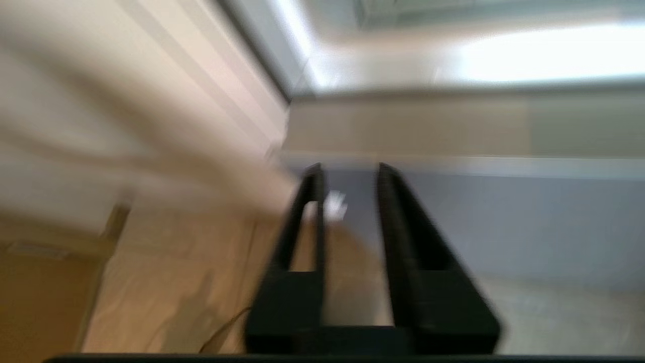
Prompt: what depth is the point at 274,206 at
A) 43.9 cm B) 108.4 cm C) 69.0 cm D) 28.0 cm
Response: C

